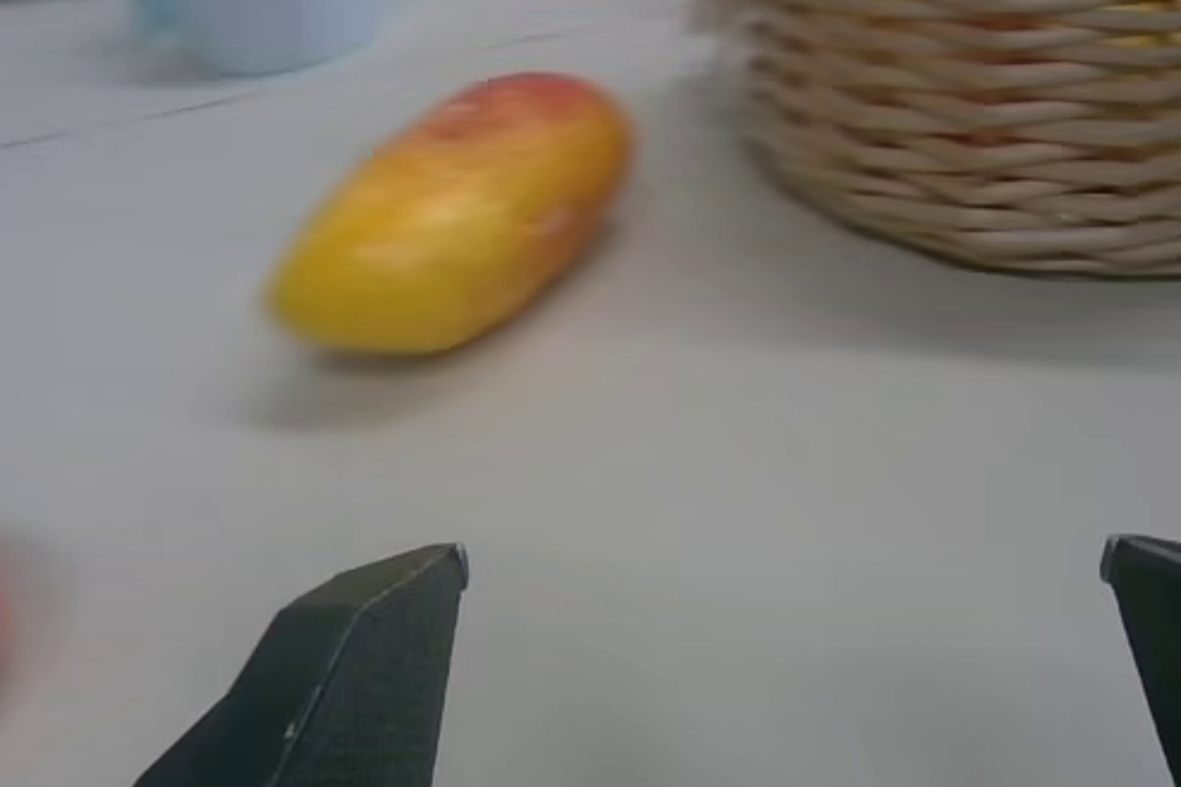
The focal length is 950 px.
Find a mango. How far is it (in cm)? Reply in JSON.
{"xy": [479, 202], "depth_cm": 22.3}
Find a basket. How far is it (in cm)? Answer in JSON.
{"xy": [1105, 101], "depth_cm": 20.8}
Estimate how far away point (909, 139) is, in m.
0.239
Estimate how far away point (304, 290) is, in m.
0.210
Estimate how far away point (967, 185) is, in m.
0.235
